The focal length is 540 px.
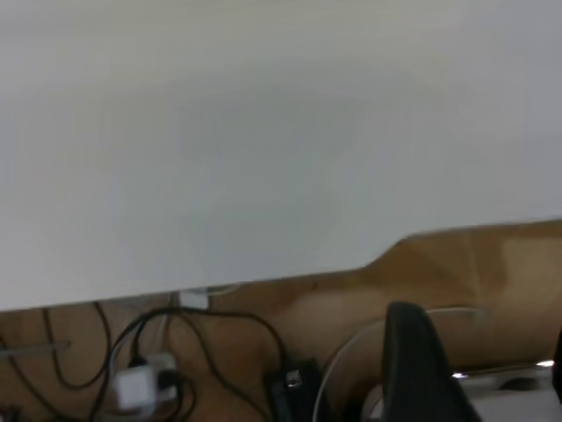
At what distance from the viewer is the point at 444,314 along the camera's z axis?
129.9cm

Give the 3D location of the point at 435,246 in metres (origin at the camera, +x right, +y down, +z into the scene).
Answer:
(0.364, 0.072, 1.320)

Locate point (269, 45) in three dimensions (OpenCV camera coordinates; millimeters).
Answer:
(-16, -158, 496)

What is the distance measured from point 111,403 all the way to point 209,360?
239 mm

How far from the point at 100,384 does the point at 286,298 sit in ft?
1.551

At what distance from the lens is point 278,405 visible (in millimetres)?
1245

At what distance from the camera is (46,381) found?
1.264 meters

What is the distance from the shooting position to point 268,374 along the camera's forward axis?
49.86 inches

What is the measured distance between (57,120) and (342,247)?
27.9cm

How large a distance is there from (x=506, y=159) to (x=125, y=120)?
0.341 m

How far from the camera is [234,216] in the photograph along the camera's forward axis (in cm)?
47.3

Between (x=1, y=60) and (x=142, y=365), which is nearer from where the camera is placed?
(x=1, y=60)

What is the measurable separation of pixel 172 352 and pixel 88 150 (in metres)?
0.880

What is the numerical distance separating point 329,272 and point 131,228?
17.8cm

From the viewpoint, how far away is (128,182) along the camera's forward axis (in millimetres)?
479

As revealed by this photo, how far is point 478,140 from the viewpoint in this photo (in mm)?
480

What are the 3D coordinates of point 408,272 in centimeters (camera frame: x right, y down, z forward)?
(29.5, 13.3, 130.7)

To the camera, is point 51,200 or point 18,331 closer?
point 51,200

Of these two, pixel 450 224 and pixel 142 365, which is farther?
pixel 142 365

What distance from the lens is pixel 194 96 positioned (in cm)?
49.0

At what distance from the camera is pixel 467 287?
1310 millimetres
